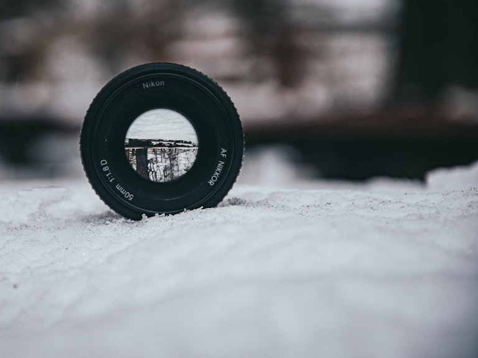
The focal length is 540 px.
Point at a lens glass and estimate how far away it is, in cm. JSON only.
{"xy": [161, 145], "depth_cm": 20.9}
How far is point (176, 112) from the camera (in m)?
0.213
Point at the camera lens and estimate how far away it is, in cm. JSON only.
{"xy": [161, 141], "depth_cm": 20.9}
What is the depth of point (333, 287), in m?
0.137
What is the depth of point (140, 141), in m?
0.209
